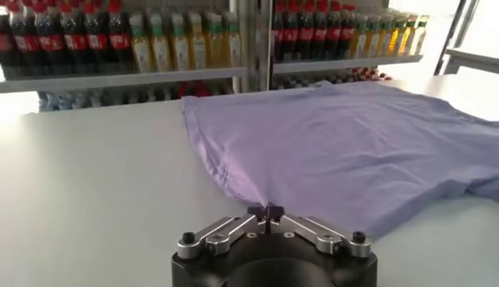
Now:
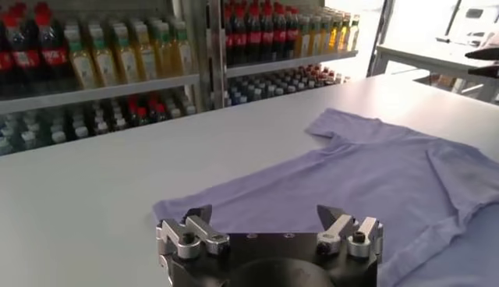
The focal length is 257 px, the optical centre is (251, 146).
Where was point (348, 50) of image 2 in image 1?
[411, 54]
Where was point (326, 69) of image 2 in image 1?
[383, 74]
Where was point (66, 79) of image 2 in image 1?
[126, 62]
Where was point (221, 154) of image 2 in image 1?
[247, 129]
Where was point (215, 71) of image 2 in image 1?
[262, 65]
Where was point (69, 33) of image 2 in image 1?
[133, 20]
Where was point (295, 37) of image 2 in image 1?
[351, 36]
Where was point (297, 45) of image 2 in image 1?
[352, 45]
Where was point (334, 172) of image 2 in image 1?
[367, 157]
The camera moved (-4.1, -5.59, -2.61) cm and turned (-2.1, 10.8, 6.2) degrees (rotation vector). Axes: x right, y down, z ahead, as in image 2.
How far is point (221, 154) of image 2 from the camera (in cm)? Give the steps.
Match in image 1: (247, 129)
Lens distortion: small
Without the rotation = (247, 129) rotated by (2.1, -10.8, -6.2) degrees = (195, 122)
Disparity in y = 122 - 154 = -32 px
Pixels from centre = 122 - 146 = -24 px
Depth = (focal length * move down - pixels from centre * move ahead) / disparity = (257 * (-5.59) - (-24) * (-2.61)) / (-32) = (-1436.63 - 62.64) / (-32) = -1499.27 / (-32) = 46.9 cm
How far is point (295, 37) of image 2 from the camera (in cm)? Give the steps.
Match in image 1: (351, 36)
Lens distortion: small
Without the rotation = (351, 36) rotated by (2.1, -10.8, -6.2) degrees = (287, 23)
Disparity in y = 23 - 37 = -14 px
Pixels from centre = 23 - 146 = -123 px
Depth = (focal length * move down - pixels from centre * move ahead) / disparity = (257 * (-5.59) - (-123) * (-2.61)) / (-14) = (-1436.63 - 321.03) / (-14) = -1757.66 / (-14) = 125.5 cm
